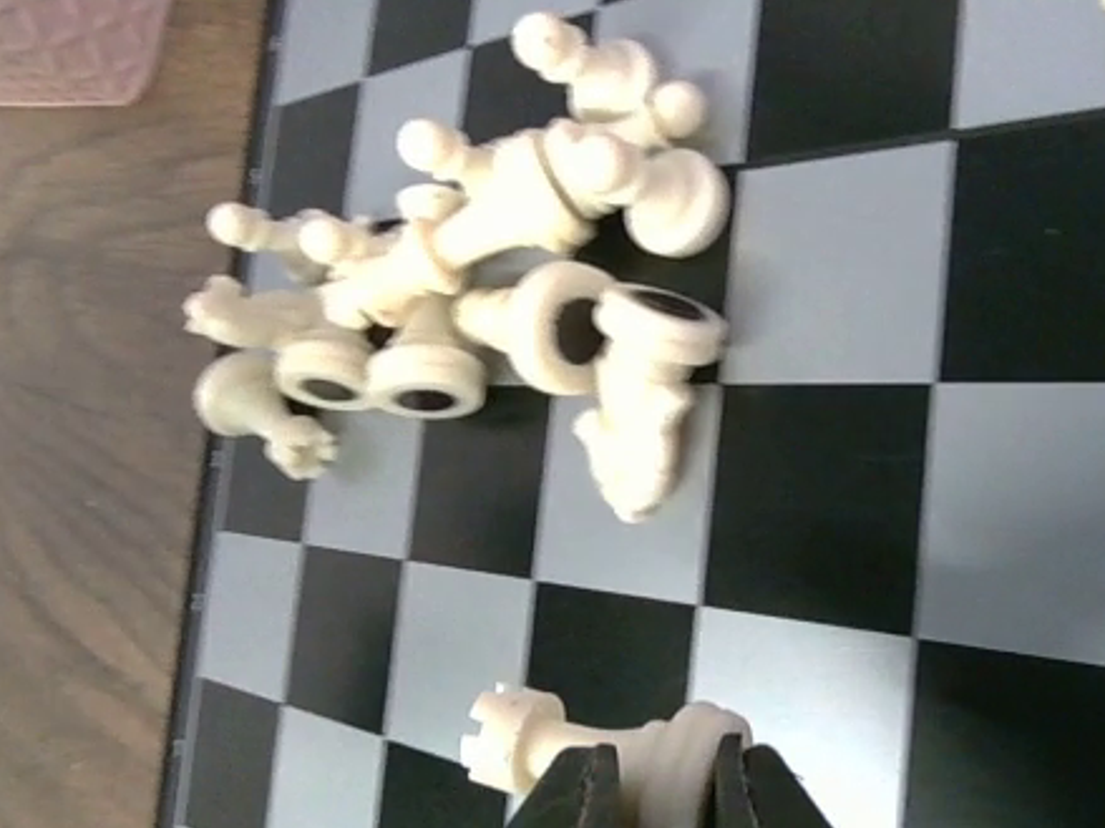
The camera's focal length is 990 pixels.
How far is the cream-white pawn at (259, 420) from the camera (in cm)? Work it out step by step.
Actual size ≈ 3.1 cm
Opposite edges: (212, 363), (308, 479)
Size in pixels = √((308 − 212)² + (479 − 363)²) = 151 px
Depth = focal length × actual size ÷ size in pixels = 990 × 3.1 ÷ 151 = 20.3 cm
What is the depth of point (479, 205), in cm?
15.2
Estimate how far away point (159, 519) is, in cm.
26.2
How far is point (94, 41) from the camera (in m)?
0.281
